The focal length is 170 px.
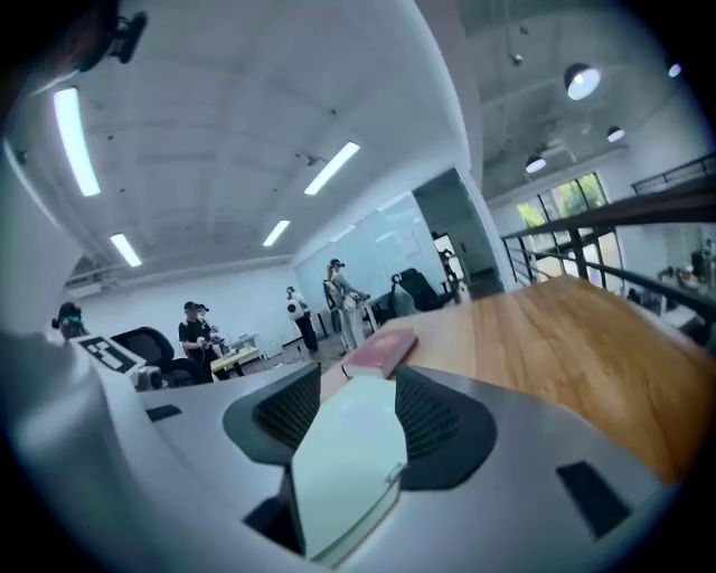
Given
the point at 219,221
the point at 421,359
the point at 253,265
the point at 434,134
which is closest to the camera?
the point at 421,359

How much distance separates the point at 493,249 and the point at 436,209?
11.199 ft

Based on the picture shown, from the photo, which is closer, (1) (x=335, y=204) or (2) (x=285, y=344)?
(1) (x=335, y=204)

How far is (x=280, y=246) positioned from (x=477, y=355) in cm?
563.9

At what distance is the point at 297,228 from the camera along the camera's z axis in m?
4.790

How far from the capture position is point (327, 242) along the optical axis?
13.851 feet

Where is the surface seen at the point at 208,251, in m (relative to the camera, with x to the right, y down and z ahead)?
(-4.206, -0.867, 3.773)

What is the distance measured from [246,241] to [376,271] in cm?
409.5

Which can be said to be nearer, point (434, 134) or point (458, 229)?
point (434, 134)

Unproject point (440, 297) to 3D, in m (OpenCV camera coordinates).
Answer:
(1.264, 0.233, 2.452)

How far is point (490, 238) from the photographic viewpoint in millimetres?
2205

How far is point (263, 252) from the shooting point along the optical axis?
468.1 centimetres

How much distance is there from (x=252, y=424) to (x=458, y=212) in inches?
240.62

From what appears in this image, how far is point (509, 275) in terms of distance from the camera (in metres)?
2.139

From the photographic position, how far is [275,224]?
14.578ft

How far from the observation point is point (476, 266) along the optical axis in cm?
480.1

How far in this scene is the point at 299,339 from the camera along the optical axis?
4.939 meters
